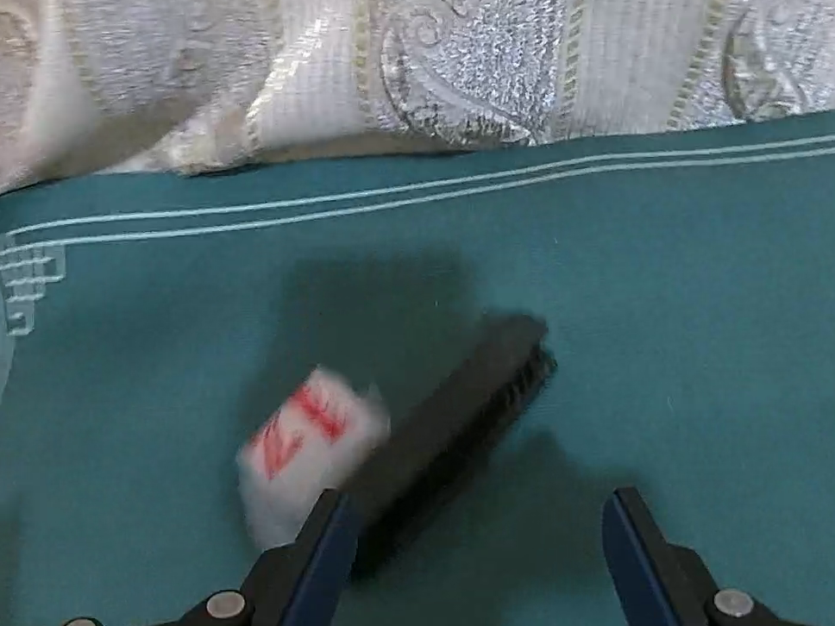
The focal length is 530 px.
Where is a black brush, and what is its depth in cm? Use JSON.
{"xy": [433, 451], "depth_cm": 15.1}
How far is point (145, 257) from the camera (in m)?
0.301
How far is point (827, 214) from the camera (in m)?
0.202
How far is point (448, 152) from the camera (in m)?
0.297
